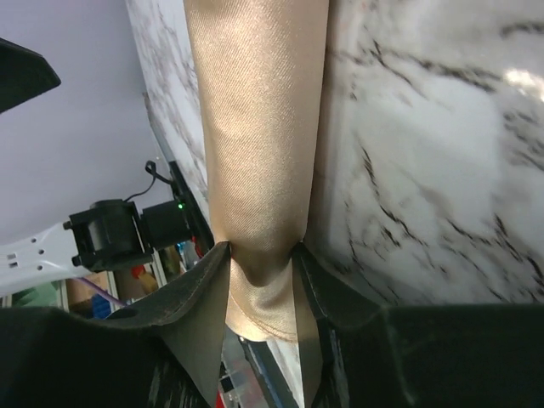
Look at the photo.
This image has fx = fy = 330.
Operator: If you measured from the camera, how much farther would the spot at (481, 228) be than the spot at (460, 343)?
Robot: 37mm
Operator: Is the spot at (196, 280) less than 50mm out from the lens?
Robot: nope
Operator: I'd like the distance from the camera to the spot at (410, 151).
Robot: 80mm
